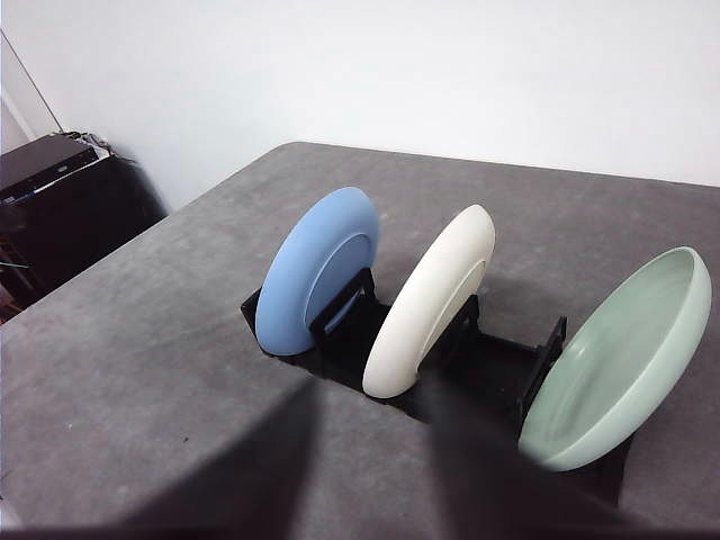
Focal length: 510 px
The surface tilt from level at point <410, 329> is 88 degrees.
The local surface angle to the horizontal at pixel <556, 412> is 21 degrees.
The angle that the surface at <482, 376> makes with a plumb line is 89 degrees.
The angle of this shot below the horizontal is 36 degrees.
